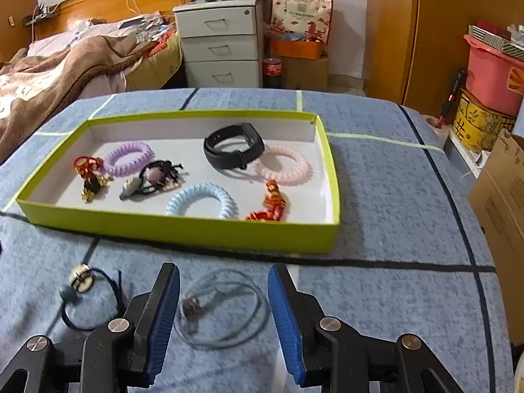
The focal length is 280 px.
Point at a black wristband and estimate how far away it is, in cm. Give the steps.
Position in the image: (222, 160)
Edge pixels: (208, 161), (259, 135)
Apparent span = √((259 - 208)² + (161 - 135)²) = 57 px
Actual span ≈ 5.1 cm
Depth = focal length × actual span / apparent span = 280 × 5.1 / 57 = 25.1 cm
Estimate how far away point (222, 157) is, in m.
0.240
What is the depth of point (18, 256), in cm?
20.3
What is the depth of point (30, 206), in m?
0.207
